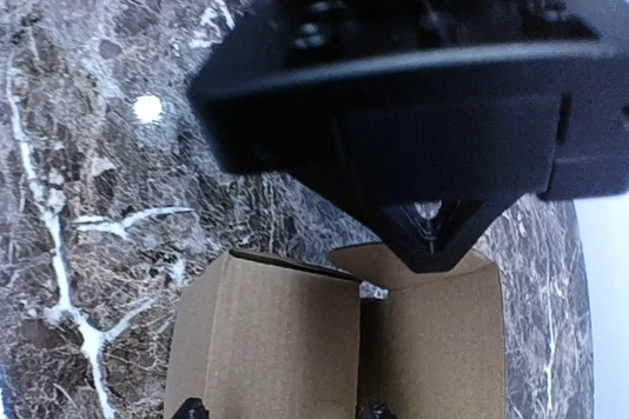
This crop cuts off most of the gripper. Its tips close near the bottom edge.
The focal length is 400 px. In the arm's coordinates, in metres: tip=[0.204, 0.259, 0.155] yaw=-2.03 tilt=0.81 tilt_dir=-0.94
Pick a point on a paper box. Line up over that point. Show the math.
Paper box: pixel (272, 330)
Spot straight below the gripper: (235, 390)
Offset right in the image ~ 0.015 m
Offset up in the image ~ 0.021 m
Image right, in the arm's axes = (cos(yaw), sin(yaw)) = (cos(-2.03), sin(-2.03)) = (-0.443, -0.896)
Image up, in the arm's axes = (-sin(yaw), cos(yaw)) = (0.896, -0.443)
Move = offset right * image right + offset up * image up = 0.015 * (-0.443, -0.896) + 0.021 * (0.896, -0.443) = (0.012, -0.023) m
Goal = tip + move = (0.204, 0.259) + (0.012, -0.023) = (0.216, 0.236) m
Length of the move = sqrt(0.012**2 + (-0.023)**2) = 0.026 m
Lined up to begin with (within 0.02 m)? 0.026 >= 0.02, so no
